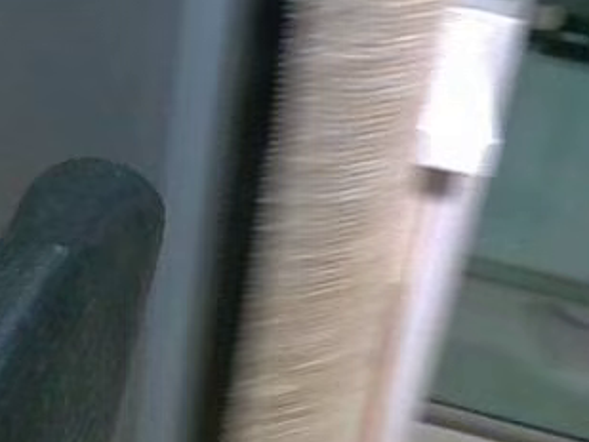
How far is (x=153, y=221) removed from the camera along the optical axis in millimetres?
96

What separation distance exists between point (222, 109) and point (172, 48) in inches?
0.61

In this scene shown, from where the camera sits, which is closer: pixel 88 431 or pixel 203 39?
pixel 88 431

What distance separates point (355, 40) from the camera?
0.16 meters

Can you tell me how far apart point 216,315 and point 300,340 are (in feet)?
0.07

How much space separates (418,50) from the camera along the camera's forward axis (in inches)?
6.50

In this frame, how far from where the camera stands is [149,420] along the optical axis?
186mm

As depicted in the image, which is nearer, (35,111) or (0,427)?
(0,427)

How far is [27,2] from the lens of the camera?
0.15 m

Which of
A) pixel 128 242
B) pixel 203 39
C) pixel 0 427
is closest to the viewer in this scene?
pixel 0 427

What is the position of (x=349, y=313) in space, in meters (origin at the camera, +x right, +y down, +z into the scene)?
(0.014, 0.023, 0.193)

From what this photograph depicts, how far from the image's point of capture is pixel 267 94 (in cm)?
15.5

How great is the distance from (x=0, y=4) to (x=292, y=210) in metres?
0.07

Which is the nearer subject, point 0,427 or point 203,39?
point 0,427

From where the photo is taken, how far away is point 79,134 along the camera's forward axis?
0.16 m

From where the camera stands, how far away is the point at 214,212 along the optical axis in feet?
0.54

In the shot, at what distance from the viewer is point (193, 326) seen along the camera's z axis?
176mm

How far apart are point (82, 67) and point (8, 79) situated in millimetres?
17

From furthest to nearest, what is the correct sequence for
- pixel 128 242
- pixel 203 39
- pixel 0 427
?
pixel 203 39 → pixel 128 242 → pixel 0 427

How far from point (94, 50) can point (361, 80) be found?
5.4 cm

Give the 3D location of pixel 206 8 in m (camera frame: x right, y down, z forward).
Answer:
(-0.016, -0.040, 0.148)

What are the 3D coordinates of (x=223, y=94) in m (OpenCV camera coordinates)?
(-0.014, -0.025, 0.156)
